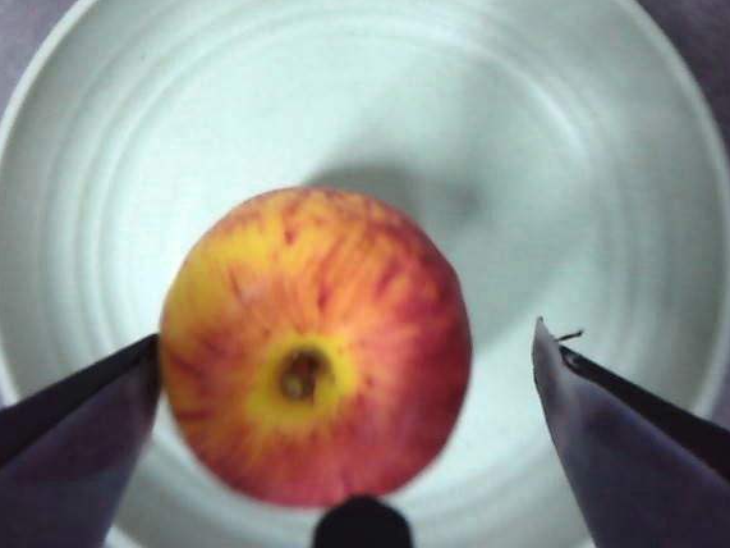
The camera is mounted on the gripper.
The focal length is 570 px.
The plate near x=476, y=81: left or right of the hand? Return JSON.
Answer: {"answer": "right"}
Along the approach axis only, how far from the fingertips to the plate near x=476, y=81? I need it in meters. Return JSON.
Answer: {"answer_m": 0.056}
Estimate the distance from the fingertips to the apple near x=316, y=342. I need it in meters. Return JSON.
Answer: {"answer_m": 0.031}
